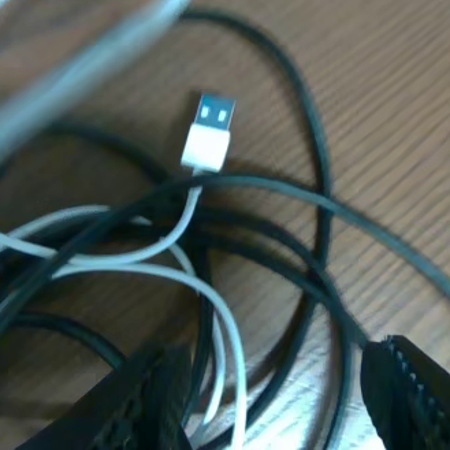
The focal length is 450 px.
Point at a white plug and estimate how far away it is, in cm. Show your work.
Position in the image: (205, 133)
Endpoints: (200, 170), (220, 96)
Size in pixels = √((220 − 200)² + (170 − 96)²) = 77 px
True size ≈ 2.7 cm
Depth = focal length × true size ÷ size in pixels = 450 × 2.7 ÷ 77 = 15.8 cm
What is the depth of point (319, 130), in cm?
16.9
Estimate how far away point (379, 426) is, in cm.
6.8
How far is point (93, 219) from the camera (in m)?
0.15
